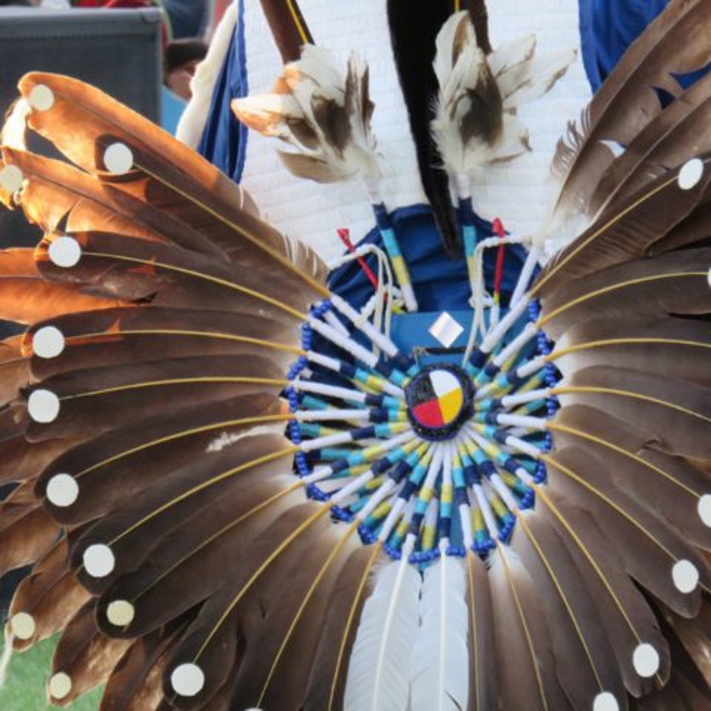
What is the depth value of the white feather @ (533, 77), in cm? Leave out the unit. 119.2
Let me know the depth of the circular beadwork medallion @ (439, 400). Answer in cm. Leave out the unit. 120.5
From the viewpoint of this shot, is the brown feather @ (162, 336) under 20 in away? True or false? False
